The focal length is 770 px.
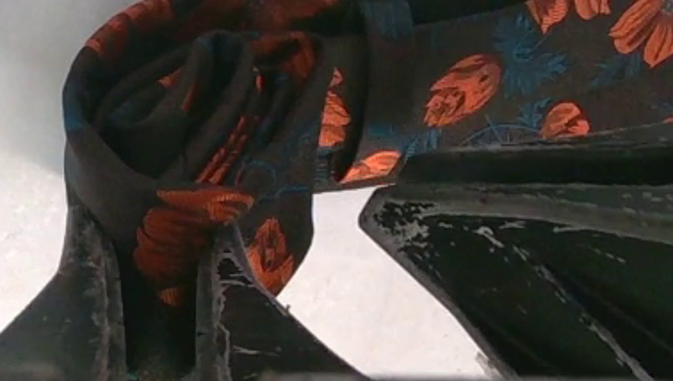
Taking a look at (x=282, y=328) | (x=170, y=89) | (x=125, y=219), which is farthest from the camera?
(x=170, y=89)

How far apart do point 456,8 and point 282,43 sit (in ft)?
0.196

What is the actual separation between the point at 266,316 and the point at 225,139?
0.055m

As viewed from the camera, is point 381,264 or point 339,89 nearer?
point 339,89

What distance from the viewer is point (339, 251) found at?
0.782ft

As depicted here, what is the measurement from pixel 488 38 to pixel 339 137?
1.90 inches

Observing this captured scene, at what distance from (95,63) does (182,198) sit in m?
0.048

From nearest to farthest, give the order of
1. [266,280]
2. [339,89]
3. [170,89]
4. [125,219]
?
1. [125,219]
2. [170,89]
3. [266,280]
4. [339,89]

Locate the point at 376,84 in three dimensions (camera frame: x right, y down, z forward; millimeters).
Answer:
(9, -26, 191)

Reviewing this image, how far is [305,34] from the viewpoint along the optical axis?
175 mm

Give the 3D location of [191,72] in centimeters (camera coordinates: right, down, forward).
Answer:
(-2.8, -2.3, 14.5)

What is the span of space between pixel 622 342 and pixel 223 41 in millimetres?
93

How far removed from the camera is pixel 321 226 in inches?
9.07

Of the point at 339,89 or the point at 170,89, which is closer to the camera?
the point at 170,89

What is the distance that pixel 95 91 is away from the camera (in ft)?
0.475

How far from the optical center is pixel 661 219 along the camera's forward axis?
0.136 meters

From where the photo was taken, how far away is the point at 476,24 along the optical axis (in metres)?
0.206

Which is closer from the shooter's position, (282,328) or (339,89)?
(282,328)

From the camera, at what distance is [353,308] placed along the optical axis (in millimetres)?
253

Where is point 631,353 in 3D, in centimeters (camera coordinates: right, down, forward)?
(5.1, 2.8, 15.0)

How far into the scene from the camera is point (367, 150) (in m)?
0.199

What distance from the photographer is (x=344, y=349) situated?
25.9 centimetres
